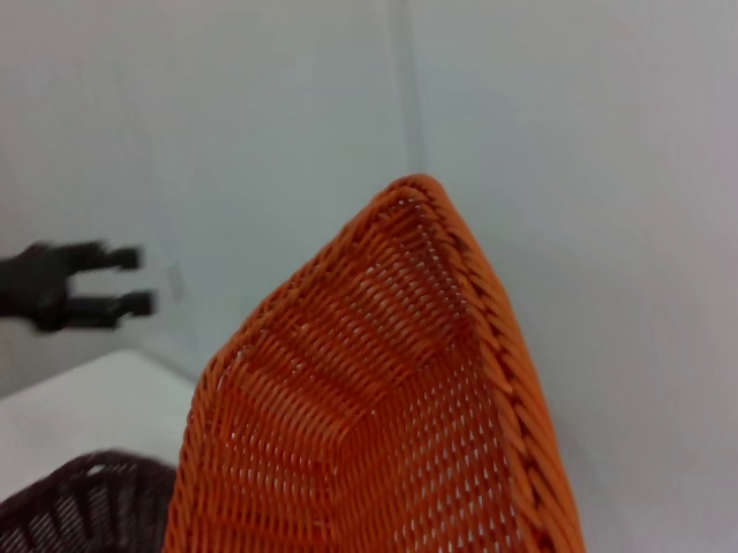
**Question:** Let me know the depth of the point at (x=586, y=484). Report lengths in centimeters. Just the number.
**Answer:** 43.7

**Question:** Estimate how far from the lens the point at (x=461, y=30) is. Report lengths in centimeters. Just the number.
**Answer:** 38.2

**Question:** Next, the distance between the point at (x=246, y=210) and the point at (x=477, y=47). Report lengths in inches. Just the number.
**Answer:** 11.1

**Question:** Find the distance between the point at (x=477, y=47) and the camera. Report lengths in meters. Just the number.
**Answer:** 0.379

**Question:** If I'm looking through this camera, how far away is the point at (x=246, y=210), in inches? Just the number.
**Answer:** 23.5

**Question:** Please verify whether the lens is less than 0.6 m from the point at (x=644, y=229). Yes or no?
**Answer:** Yes

